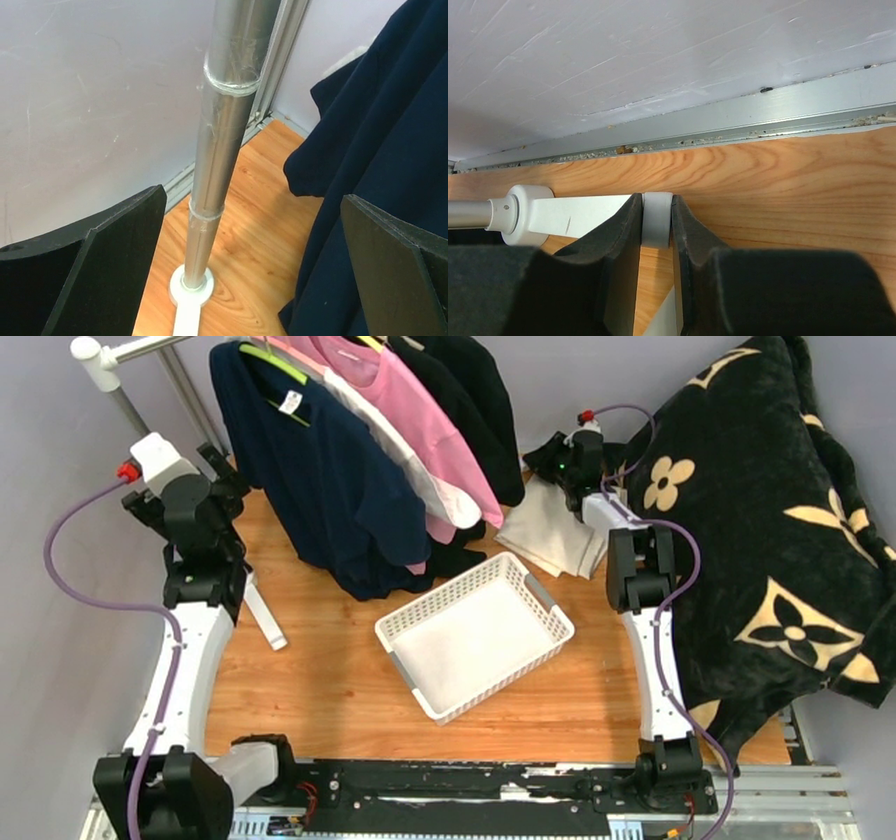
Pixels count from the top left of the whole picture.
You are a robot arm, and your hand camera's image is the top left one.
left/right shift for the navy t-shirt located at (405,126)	11.2 centimetres to the right
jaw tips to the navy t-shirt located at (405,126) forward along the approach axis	8.5 centimetres
